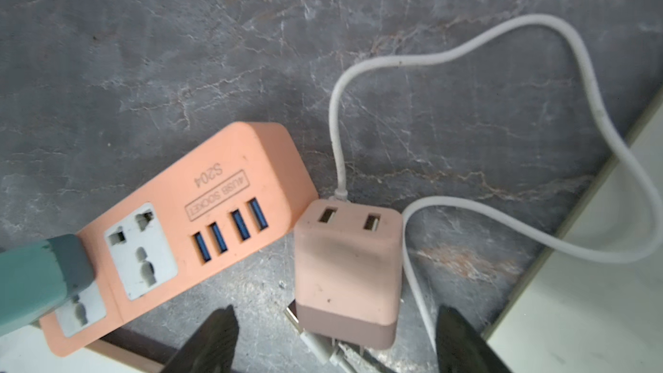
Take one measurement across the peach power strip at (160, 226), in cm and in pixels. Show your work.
Actual size ≈ 4.9 cm
Edges: (139, 188), (194, 285)
Size in pixels = √((194 - 139)² + (285 - 188)²) = 112 px
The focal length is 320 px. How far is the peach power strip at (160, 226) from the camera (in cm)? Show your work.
Distance = focal length × actual size / size in pixels = 320 × 4.9 / 112 = 14.0 cm
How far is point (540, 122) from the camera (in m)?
0.13
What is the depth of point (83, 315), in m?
0.16
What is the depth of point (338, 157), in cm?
15.2
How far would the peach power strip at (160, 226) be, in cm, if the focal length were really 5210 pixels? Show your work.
Distance = focal length × actual size / size in pixels = 5210 × 4.9 / 112 = 227.9 cm
